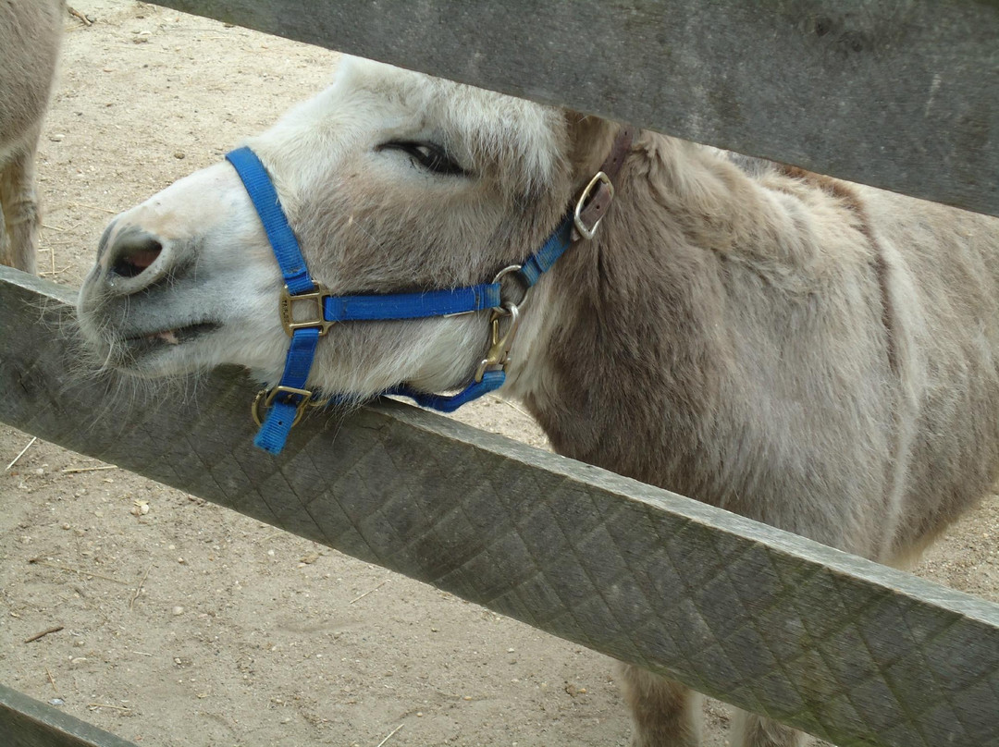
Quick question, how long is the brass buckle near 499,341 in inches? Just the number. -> 2.4
